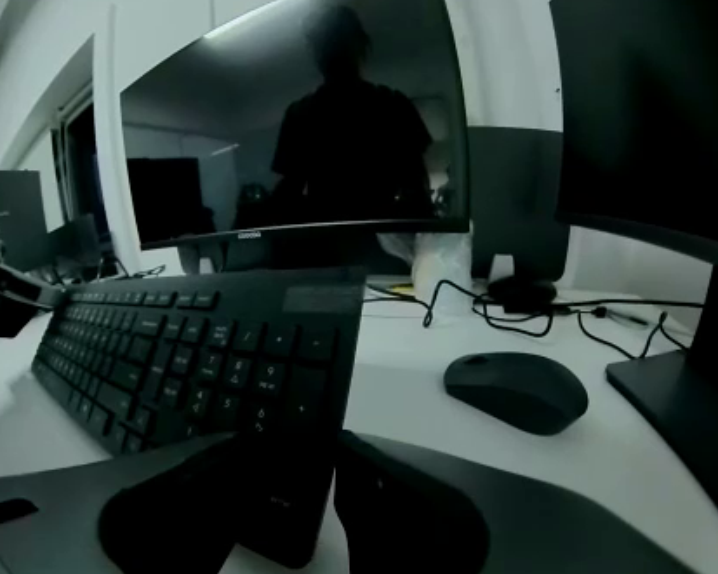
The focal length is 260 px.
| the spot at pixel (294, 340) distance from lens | 4.0 in |
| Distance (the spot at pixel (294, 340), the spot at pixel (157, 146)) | 20.4 in |
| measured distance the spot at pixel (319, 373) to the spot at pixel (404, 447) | 1.6 in |
